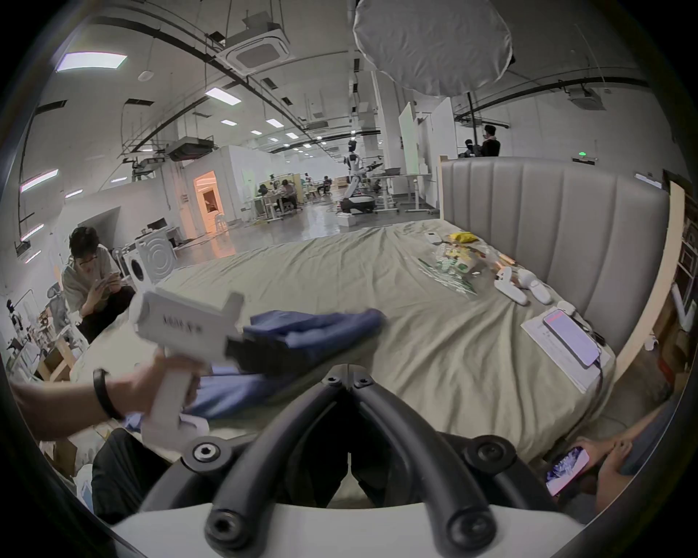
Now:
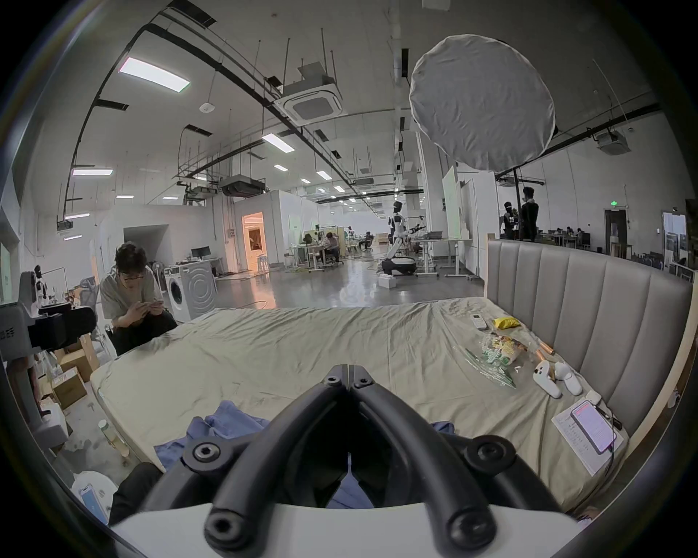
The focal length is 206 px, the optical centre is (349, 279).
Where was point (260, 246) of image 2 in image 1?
[216, 207]
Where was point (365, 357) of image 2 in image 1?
[314, 279]
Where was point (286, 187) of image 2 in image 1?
[236, 141]
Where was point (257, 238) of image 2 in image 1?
[213, 199]
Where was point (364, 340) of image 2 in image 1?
[315, 264]
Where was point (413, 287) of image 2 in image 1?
[373, 224]
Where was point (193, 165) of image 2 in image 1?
[137, 138]
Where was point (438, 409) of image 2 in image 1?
[391, 317]
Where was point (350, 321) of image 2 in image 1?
[302, 251]
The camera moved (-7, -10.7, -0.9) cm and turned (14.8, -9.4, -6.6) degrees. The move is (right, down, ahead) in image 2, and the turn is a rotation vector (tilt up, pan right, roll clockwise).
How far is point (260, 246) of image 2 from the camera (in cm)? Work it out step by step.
In image 1: (216, 207)
Lens distortion: too large to triangulate
Estimated depth ≈ 773.0 cm
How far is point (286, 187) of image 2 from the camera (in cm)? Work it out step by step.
In image 1: (236, 141)
Lens distortion: too large to triangulate
Estimated depth ≈ 783.8 cm
